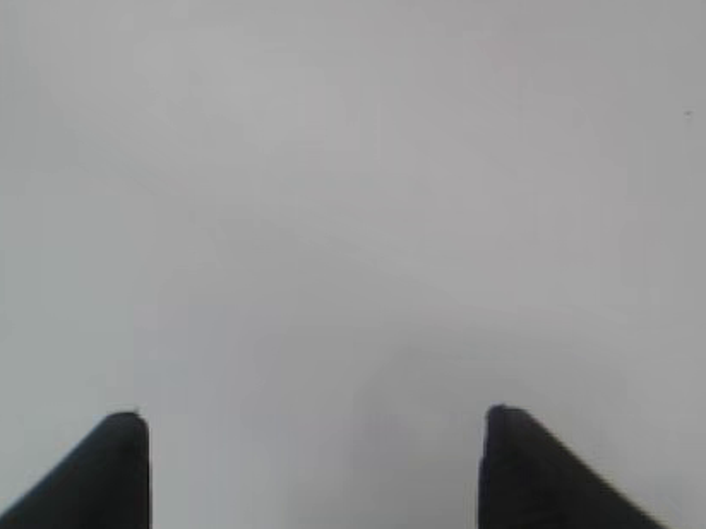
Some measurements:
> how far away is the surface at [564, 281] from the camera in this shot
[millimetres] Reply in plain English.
Maybe 353 millimeters.
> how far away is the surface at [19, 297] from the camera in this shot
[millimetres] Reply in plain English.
Maybe 348 millimeters.
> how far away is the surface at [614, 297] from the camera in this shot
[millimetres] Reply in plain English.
Maybe 354 millimeters.
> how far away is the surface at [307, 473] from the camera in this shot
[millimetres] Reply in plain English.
Maybe 361 millimeters.
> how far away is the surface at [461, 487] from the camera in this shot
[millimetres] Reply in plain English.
Maybe 363 millimeters.
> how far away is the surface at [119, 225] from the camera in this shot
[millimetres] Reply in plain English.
Maybe 345 millimeters.
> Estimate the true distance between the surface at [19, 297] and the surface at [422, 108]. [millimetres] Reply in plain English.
Best guess: 185 millimeters.
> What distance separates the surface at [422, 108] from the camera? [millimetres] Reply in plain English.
Depth: 342 millimeters.
